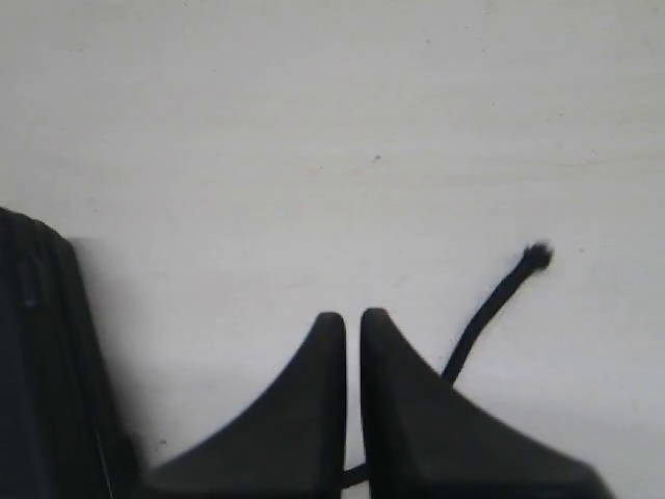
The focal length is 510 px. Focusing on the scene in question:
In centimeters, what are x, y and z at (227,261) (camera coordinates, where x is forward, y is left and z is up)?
(26.9, 5.5, -1.7)

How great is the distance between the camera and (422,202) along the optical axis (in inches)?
10.49

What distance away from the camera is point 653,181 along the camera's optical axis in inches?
10.02

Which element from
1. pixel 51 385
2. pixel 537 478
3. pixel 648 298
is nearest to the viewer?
pixel 537 478

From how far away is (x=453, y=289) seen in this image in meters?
0.249

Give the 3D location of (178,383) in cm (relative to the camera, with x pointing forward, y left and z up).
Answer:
(25.1, 7.5, -7.5)

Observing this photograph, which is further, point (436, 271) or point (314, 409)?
point (436, 271)

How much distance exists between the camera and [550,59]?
28.6 centimetres

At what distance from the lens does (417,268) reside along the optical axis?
0.255 m

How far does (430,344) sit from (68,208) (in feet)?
0.700

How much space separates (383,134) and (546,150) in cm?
8.5

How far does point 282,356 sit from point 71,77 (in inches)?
8.86

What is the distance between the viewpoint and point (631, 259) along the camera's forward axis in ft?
0.799

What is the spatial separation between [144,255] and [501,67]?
0.222 meters

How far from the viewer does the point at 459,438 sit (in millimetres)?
64

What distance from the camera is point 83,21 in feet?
1.123

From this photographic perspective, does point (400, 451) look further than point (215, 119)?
No

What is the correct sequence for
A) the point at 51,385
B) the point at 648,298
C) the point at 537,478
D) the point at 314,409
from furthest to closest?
the point at 648,298, the point at 51,385, the point at 314,409, the point at 537,478

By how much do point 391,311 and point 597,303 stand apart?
95mm

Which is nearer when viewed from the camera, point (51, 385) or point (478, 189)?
point (51, 385)

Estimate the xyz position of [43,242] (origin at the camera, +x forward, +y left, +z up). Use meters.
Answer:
(0.245, 0.136, -0.007)

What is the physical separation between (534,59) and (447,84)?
0.163 ft

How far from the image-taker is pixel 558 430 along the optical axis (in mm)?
223
